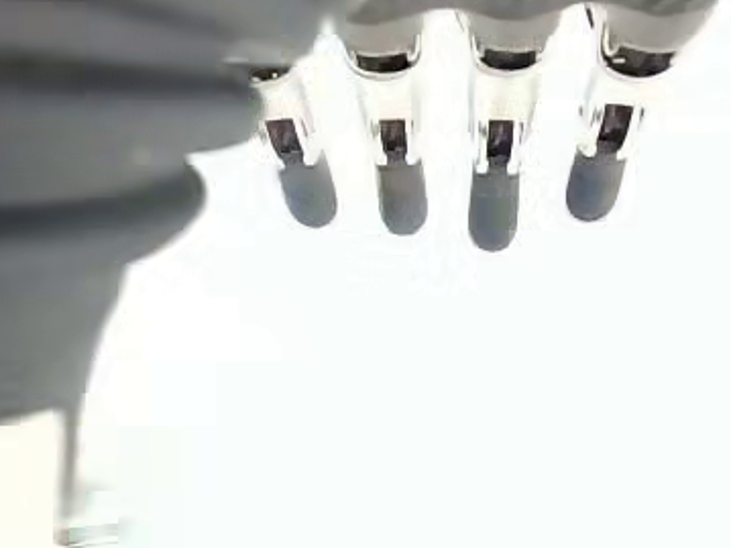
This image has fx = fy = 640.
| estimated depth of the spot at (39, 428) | 8 cm |
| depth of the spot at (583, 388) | 54 cm |
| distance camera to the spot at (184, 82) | 7 cm |
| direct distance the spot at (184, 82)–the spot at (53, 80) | 1 cm |
